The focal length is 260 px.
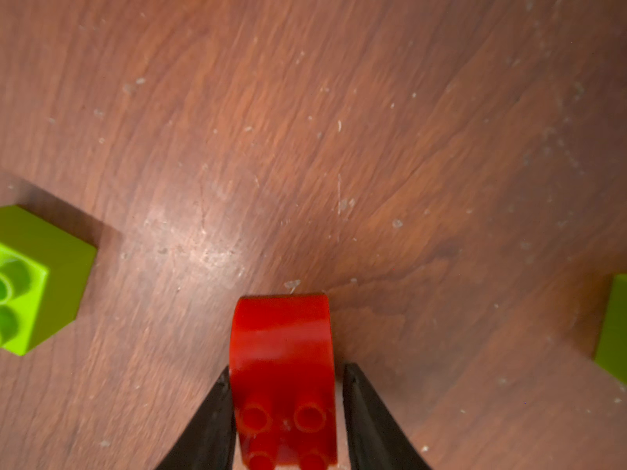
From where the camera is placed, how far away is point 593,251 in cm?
9.4

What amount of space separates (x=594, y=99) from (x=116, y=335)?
173mm

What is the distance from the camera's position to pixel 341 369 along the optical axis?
0.100 meters

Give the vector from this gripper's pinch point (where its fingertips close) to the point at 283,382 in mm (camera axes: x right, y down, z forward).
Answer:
(-2, -10, -20)

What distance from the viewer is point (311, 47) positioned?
0.076 meters

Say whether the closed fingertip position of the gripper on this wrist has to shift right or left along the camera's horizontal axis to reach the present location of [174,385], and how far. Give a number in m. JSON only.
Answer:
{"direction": "left", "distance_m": 0.048}

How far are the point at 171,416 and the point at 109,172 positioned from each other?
0.300 ft

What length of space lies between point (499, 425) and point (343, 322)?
0.075 meters

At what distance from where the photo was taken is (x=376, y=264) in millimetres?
92

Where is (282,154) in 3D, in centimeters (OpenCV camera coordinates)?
(-1.0, -2.4, 8.2)

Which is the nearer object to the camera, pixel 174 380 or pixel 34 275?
pixel 34 275

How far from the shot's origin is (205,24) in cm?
7.3

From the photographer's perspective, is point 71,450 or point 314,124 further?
point 71,450

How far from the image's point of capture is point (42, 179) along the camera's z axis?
80 mm

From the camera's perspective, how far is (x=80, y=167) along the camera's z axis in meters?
0.080

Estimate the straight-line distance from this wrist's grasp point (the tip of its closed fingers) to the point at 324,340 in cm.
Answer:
2.9

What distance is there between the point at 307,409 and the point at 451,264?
64 mm

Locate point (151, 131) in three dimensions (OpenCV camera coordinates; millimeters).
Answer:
(-51, -30, 79)

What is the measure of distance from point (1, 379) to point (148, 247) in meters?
0.087

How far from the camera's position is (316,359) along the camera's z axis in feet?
0.250

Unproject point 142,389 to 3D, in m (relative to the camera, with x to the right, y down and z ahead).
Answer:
(-0.068, 0.058, 0.101)

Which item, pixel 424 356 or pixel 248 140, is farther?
pixel 424 356

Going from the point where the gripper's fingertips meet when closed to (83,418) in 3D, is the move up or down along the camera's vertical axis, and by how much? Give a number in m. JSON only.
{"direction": "down", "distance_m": 0.022}

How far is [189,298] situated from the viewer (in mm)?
92

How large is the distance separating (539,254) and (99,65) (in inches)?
5.93
